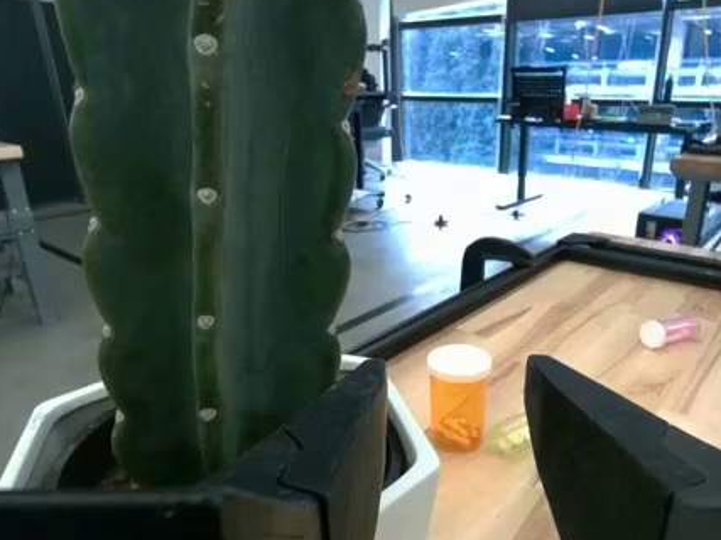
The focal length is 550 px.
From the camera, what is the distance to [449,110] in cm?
502.6

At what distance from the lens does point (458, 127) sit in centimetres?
502.2

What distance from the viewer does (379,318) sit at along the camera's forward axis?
103.23 inches

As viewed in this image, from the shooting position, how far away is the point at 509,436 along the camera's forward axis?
0.393 meters

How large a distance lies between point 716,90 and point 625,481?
174.20 inches

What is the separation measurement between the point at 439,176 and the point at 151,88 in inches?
207.42

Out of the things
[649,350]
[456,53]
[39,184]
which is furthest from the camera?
[456,53]

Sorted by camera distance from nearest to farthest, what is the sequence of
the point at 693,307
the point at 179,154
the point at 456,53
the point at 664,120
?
1. the point at 179,154
2. the point at 693,307
3. the point at 664,120
4. the point at 456,53

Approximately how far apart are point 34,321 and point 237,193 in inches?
119.42

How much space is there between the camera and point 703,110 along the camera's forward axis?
11.295 ft

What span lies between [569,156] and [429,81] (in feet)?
4.810

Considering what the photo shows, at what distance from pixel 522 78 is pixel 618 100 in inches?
31.88

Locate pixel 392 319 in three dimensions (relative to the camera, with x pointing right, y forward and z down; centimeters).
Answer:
(15.6, 258.8, 23.7)

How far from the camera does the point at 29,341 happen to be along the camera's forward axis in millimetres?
2512

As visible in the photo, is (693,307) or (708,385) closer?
(708,385)

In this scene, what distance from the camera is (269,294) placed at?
15.0 centimetres

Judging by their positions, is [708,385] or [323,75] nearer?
[323,75]

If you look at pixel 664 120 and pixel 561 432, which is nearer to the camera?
pixel 561 432

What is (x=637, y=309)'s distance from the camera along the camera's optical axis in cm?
60.7

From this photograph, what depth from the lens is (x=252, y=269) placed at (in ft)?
0.466

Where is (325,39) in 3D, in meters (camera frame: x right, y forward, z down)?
(-0.008, 0.132, -0.055)

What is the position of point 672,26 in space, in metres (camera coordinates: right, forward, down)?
(2.142, 3.619, -1.676)

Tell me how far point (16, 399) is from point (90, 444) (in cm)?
223.3
